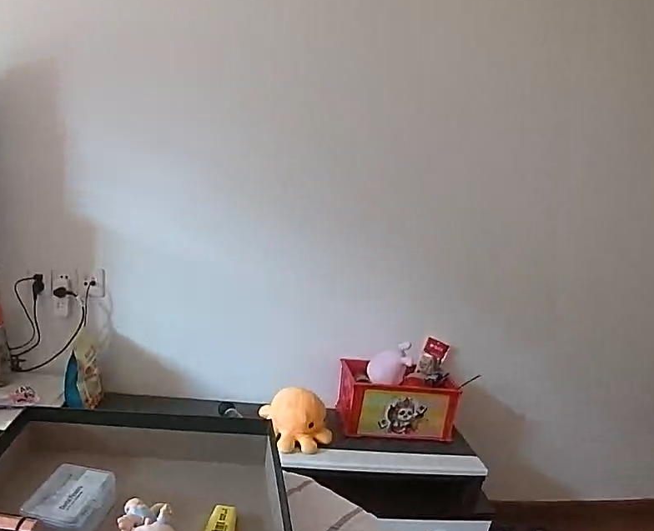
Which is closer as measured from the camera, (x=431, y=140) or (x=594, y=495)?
(x=431, y=140)

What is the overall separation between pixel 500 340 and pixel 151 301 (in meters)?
1.11

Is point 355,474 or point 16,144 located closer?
point 355,474

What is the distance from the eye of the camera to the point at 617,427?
1.75 metres

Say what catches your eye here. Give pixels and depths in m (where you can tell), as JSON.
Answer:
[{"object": "clear case", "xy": [70, 498]}, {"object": "doll", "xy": [149, 522], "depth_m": 0.327}]

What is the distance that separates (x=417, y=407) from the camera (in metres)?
1.38

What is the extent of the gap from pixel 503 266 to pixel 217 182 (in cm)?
91.8

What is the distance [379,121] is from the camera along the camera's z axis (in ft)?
4.96

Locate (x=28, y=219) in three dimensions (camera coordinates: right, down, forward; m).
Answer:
(-0.877, -0.177, 1.370)

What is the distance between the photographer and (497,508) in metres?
1.68

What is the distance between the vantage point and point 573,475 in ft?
5.71

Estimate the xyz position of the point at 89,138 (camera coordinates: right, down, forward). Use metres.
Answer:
(-0.667, -0.406, 1.386)

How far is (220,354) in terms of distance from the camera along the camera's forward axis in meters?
1.49

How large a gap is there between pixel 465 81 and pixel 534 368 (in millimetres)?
949

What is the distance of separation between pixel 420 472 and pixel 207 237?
0.87 m

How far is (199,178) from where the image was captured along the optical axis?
4.740 feet

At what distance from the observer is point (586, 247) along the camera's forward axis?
1.65m

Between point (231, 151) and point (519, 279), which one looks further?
point (519, 279)
